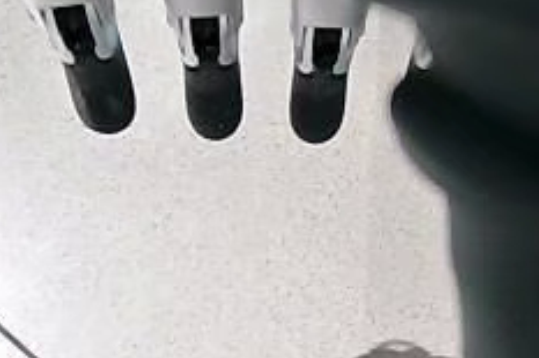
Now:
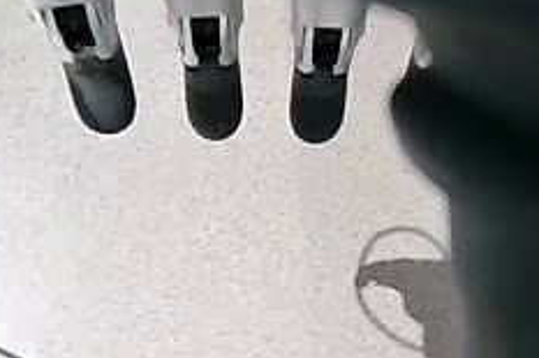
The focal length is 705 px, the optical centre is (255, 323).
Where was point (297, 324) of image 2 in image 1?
out of view
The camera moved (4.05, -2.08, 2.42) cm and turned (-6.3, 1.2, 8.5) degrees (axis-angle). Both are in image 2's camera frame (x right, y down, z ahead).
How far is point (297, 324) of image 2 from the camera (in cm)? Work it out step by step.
Match in image 1: out of view, so can't triangulate
Depth ~ 68.1 cm
